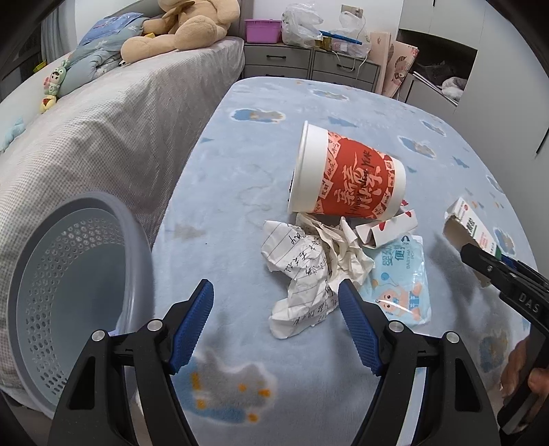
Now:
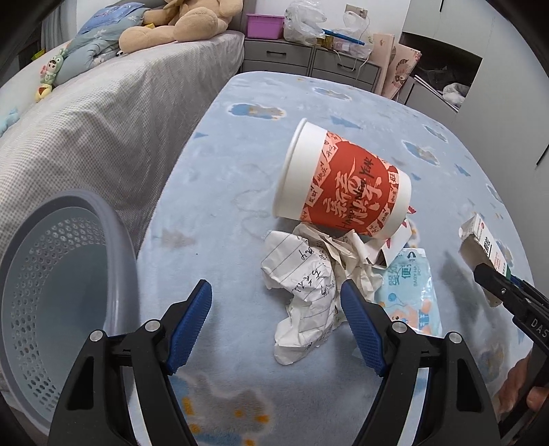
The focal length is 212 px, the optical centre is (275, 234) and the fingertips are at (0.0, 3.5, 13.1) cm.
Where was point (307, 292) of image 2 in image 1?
[295, 272]
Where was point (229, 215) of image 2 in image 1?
[234, 210]
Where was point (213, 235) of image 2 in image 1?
[221, 227]
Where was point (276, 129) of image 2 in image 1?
[276, 132]
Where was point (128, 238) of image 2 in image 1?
[143, 233]
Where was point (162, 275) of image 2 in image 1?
[175, 263]
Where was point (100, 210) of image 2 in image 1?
[117, 210]
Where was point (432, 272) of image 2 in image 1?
[425, 256]
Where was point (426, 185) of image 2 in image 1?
[421, 177]
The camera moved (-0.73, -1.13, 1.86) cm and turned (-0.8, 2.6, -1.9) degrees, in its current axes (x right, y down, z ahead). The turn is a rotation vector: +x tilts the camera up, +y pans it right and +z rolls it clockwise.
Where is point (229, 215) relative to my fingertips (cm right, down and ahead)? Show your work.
Match in image 1: (234, 210)
Lens distortion: too large to triangulate
Estimated depth ≈ 17.1 cm
Right of the camera = (x - centre x) * depth / focal length = (229 - 275) * 17.1 / 212 = -3.7 cm
Down from the camera = (y - centre y) * depth / focal length = (215 - 234) * 17.1 / 212 = -1.5 cm
From the fingertips = (right, down, depth) - fingertips = (-3.7, -1.5, 17.1) - (0.0, 3.5, 13.1) = (-3.7, -5.0, 4.0) cm
Between the fingers? no
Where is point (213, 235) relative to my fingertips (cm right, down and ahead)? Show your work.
Match in image 1: (221, 227)
Lens distortion: small
Corrected for the turn = (221, 227) rotated by (0.8, -2.6, 1.9) degrees = (211, 222)
Parallax in y = 222 - 235 = -13 px
Pixels from centre = 222 - 234 = -12 px
Depth = (focal length * move down - pixels from centre * move ahead) / parallax = (212 * (-1.13) - (-12) * 1.86) / (-13) = (-239.56 - (-22.32)) / (-13) = -217.24 / (-13) = 16.7 cm
Right of the camera = (x - centre x) * depth / focal length = (213 - 275) * 16.7 / 212 = -4.9 cm
Down from the camera = (y - centre y) * depth / focal length = (235 - 234) * 16.7 / 212 = 0.1 cm
From the fingertips = (right, down, depth) - fingertips = (-4.9, 0.1, 16.7) - (0.0, 3.5, 13.1) = (-4.9, -3.4, 3.6) cm
Between the fingers? no
